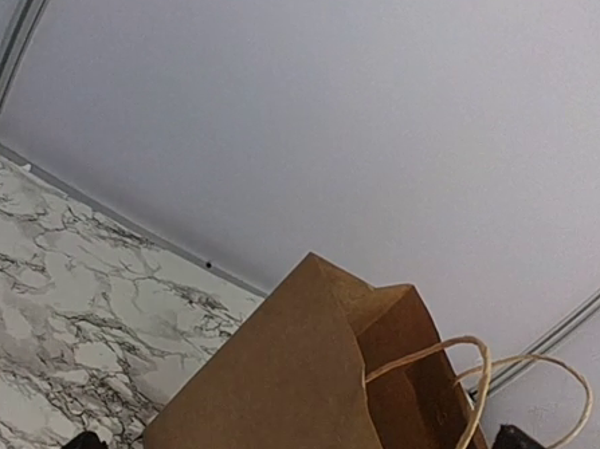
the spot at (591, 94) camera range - 0.63m.
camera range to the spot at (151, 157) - 0.65m.
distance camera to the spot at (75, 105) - 0.59m.
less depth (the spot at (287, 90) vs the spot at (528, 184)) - The spot at (287, 90).
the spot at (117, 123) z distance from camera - 0.61m.
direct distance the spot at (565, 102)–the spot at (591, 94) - 0.06m.
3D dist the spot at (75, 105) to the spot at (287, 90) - 0.31m.
